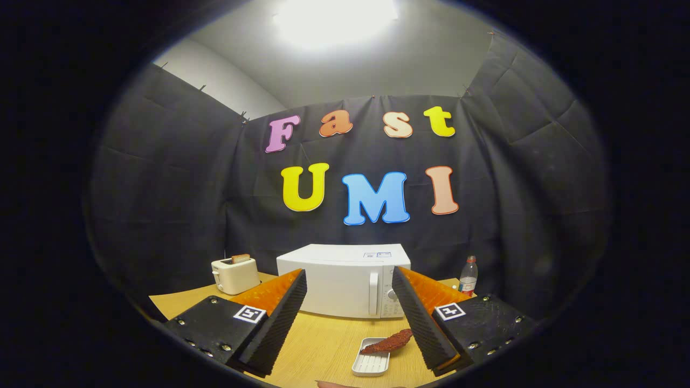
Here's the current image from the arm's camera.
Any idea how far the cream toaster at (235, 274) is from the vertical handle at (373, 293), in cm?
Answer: The direct distance between the cream toaster at (235, 274) and the vertical handle at (373, 293) works out to 55.7 cm.
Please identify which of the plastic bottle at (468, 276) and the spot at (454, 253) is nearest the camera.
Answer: Between the spot at (454, 253) and the plastic bottle at (468, 276), the nearer to the camera turns out to be the plastic bottle at (468, 276).
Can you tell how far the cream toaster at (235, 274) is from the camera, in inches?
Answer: The cream toaster at (235, 274) sits 21.7 in from the camera.
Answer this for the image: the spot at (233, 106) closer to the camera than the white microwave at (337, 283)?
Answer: No
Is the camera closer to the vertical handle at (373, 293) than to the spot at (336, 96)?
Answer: Yes
